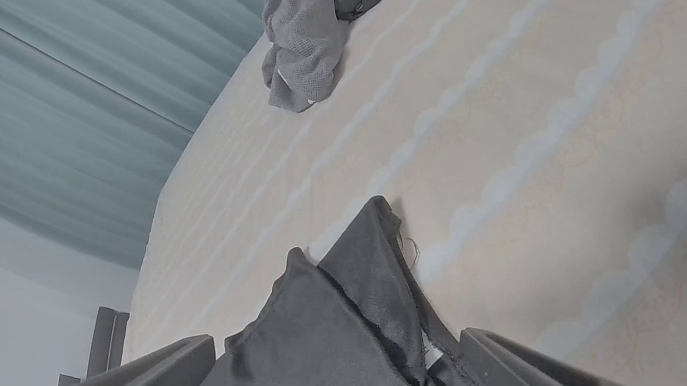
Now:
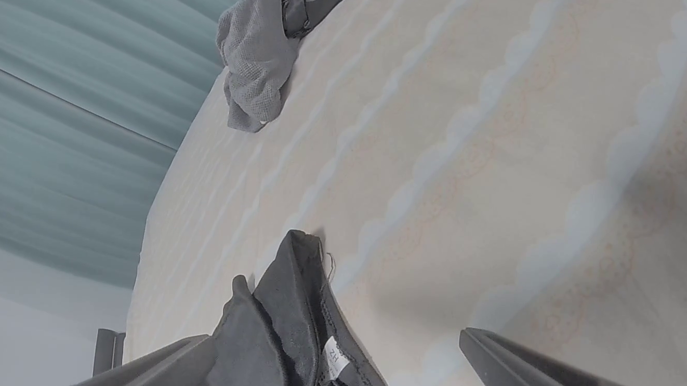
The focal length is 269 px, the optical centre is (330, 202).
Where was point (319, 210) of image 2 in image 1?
[396, 192]
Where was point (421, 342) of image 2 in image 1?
[532, 330]
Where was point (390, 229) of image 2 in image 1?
[490, 214]
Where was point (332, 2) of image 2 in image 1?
out of view
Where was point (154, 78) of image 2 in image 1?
[176, 58]
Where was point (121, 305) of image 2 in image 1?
[127, 286]
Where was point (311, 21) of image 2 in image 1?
[364, 5]
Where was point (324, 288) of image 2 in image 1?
[408, 272]
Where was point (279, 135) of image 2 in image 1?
[334, 115]
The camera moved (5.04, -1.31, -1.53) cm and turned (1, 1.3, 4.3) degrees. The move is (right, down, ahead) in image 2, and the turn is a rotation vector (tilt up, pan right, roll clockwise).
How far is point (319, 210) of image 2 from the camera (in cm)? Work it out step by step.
Match in image 1: (396, 192)
Lens distortion: small
Corrected for the turn = (396, 192) rotated by (-1, -1.3, -4.3) degrees = (389, 192)
Disparity in x = 389 - 319 = 70 px
Pixels from centre = 389 - 330 = 59 px
Depth = (focal length * move right - pixels from centre * move ahead) / disparity = (269 * 5.04 - 59 * (-1.53)) / 70 = (1355.76 - (-90.27)) / 70 = 1446.03 / 70 = 20.7 cm
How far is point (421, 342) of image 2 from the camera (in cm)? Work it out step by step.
Match in image 1: (532, 330)
Lens distortion: too large to triangulate
Depth ~ 11.4 cm
